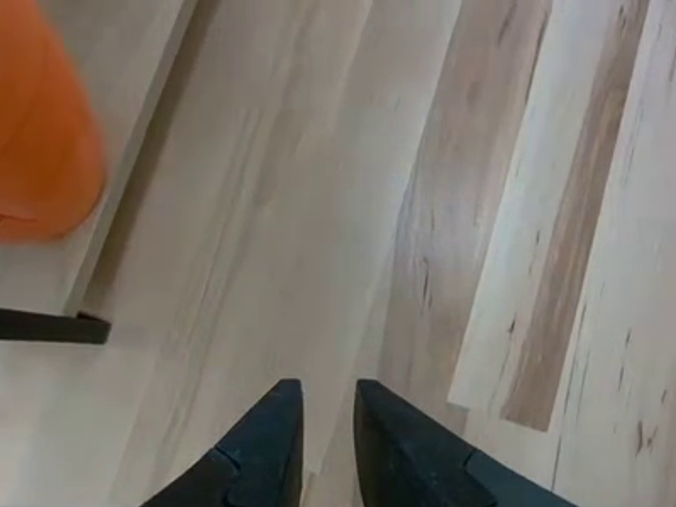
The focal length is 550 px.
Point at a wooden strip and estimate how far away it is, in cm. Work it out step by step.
Location: (546, 221)
Endpoints: (504, 193), (597, 216)
Span in the image = sqrt((597 - 504)^2 + (216 - 193)^2) = 96 px
Actual span: about 4.3 cm
Distance from the camera = focal length * actual span / span in the image = 550 * 4.3 / 96 = 24.6 cm
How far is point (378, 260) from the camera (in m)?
0.256
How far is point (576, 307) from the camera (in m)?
0.243
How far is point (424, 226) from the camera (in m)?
0.257
